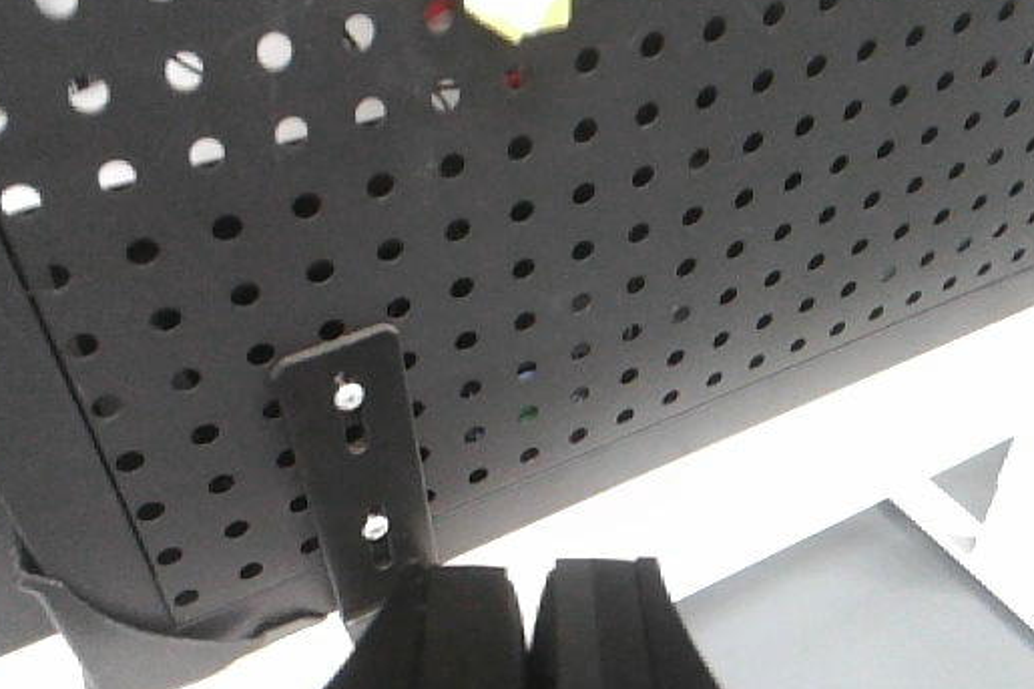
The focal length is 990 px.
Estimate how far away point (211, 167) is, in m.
0.187
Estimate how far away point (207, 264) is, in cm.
19.8
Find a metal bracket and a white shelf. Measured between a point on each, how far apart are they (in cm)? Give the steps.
Metal bracket: at (368, 461), depth ≈ 24.3 cm
White shelf: at (874, 442), depth ≈ 32.8 cm
Gap in the image plane ≈ 15.4 cm
Depth gap = 32.8 − 24.3 = 8.5 cm
Total distance = √(gap in the image plane² + depth gap²) = √(15.4² + 8.5²) = 17.6 cm
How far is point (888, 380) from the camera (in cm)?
33.9
